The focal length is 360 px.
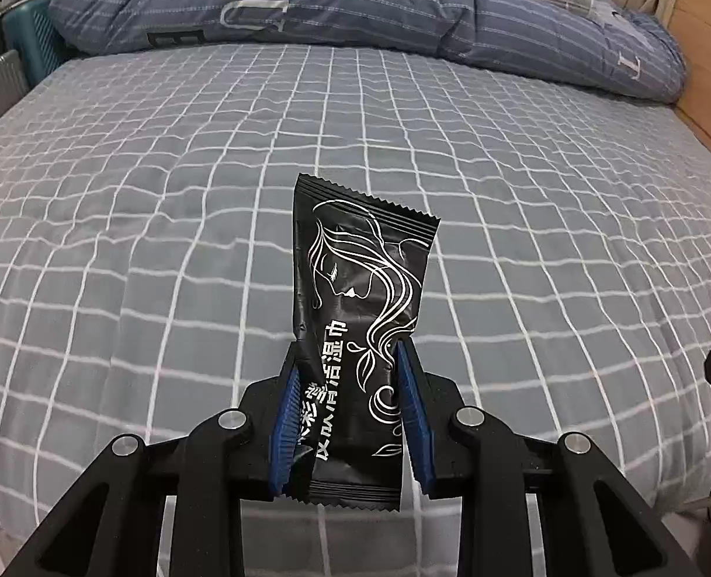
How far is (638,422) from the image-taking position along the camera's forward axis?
0.18m

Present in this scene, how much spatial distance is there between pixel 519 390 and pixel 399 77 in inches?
21.59

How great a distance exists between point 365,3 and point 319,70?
199 millimetres

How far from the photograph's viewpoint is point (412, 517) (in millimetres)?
157

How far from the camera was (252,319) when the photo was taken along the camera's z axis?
22.3 cm

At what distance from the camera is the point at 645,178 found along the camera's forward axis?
16.89 inches

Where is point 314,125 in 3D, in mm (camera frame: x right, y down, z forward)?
(-48, -190, 388)

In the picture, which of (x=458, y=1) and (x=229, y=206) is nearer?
(x=229, y=206)

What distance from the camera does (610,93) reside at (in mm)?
759

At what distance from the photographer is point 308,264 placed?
12.7 cm

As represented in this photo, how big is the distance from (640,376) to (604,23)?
3.219 ft

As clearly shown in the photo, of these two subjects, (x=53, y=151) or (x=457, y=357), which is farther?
(x=53, y=151)

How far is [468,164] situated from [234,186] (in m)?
0.24

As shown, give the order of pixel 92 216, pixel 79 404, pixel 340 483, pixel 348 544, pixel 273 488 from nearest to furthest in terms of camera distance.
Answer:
pixel 273 488
pixel 340 483
pixel 348 544
pixel 79 404
pixel 92 216

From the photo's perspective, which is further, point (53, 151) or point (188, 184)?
point (53, 151)

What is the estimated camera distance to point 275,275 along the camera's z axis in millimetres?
247

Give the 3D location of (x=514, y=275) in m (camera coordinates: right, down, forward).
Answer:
(0.128, -0.009, 0.269)

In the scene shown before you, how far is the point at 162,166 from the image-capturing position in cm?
31.6

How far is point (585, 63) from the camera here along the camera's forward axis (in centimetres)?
62.3

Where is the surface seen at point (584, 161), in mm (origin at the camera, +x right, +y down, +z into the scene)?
(337, -180, 425)

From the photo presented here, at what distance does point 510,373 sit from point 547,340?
4.4cm

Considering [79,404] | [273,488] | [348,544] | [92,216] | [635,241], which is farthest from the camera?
[635,241]

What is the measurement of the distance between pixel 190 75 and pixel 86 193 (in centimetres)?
36.0
